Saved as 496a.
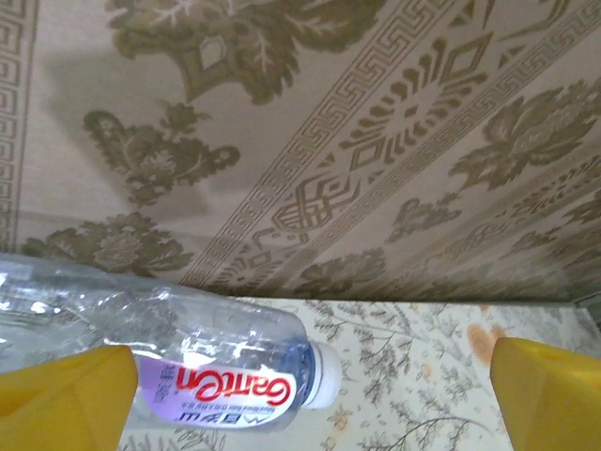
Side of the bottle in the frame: left.
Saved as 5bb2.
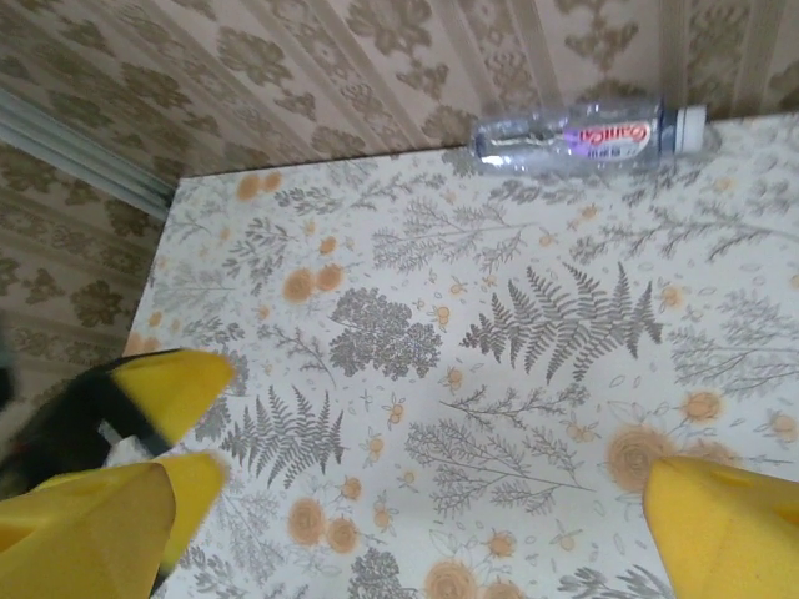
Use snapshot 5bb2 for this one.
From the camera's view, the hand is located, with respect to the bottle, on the left.
